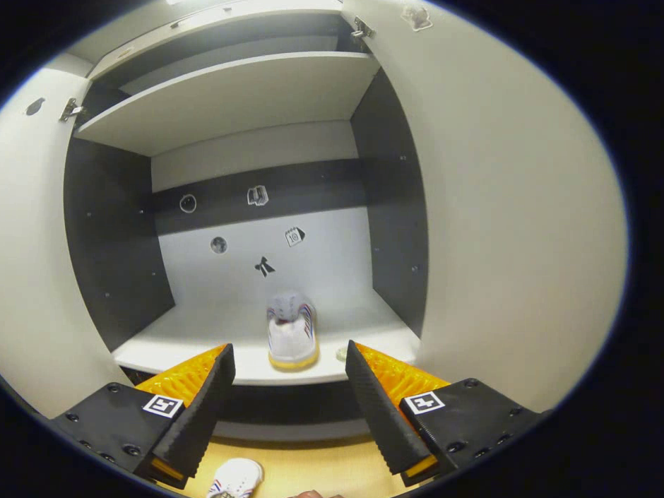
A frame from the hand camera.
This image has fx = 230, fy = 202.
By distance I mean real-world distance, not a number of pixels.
### How far is the point at <400, 150> located from the point at <337, 352>? Reply in plain English.
Just about 31 cm.

### Distance of the point at <430, 129> from the lens? Reply in plain English.
It's roughly 16 cm from the lens.

### Out of the point at <400, 150> and the point at <355, 205>, which one is the farther away? Reply in plain English.
The point at <355, 205> sits farther back.

### Along the viewing direction, how far away is the point at <308, 208>? Reply in plain English.
I'd estimate 46 cm.

### If I'm looking through this camera, how far away is the point at <167, 128>? Reply in plain English.
Depth: 27 cm.

### Give the 3D distance separating the point at <308, 208> and the point at <205, 229>. Reply in plain English.
About 23 cm, straight-line.

### What is the depth value of the point at <337, 352>? Reply in plain English.
The depth is 27 cm.

### Estimate the camera's range to the point at <205, 229>. Reply in plain English.
43 cm, roughly.

